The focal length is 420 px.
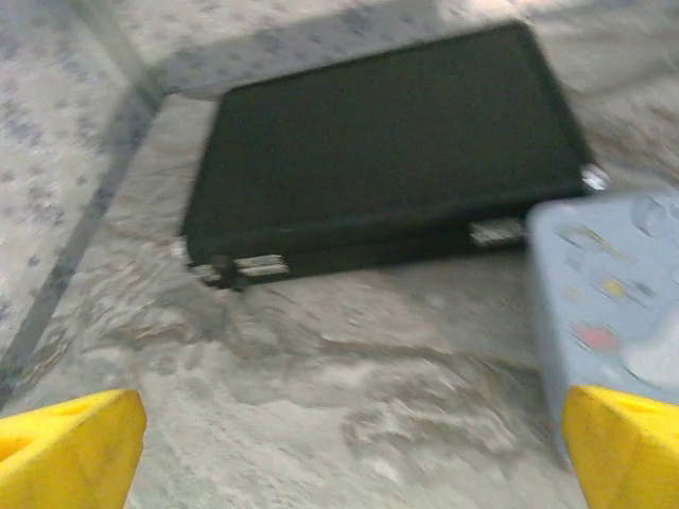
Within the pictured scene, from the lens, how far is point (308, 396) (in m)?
0.283

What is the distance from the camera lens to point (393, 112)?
0.321 meters

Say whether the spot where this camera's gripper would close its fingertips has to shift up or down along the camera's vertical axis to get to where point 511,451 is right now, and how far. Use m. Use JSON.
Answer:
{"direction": "down", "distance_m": 0.077}

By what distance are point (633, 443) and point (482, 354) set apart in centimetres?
20.6

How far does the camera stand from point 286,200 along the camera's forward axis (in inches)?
11.91

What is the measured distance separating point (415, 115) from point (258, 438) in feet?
0.837

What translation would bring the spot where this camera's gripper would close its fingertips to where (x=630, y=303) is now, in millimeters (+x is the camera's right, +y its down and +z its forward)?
(130, -12, 92)

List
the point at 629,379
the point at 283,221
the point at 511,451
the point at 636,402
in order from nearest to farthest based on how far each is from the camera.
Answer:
the point at 636,402
the point at 629,379
the point at 511,451
the point at 283,221

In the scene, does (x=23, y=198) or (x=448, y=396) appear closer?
(x=448, y=396)

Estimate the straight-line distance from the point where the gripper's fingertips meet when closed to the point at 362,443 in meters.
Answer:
0.184

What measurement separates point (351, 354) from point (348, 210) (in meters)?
0.101

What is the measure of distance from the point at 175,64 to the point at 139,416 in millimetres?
597

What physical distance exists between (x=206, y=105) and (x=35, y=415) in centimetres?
52.5

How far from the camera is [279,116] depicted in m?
0.362

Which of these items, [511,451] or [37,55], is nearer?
[511,451]

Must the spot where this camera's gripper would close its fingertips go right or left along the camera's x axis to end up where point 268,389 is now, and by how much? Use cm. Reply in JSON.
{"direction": "left", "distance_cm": 5.0}

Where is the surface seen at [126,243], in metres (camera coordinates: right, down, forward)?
(-0.215, -0.011, 0.423)

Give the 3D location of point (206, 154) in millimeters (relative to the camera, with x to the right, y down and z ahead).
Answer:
(-114, -87, 361)

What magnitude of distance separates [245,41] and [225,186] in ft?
0.995

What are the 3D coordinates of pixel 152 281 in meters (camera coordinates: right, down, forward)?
(-0.171, 0.025, 0.383)

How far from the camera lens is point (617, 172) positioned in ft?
1.019

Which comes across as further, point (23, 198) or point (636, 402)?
point (23, 198)

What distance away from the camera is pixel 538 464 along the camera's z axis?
0.228 metres

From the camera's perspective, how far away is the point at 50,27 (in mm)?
470

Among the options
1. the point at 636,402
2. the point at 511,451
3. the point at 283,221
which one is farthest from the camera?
the point at 283,221

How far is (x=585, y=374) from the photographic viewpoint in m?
0.172

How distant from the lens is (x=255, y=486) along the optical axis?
0.846 ft
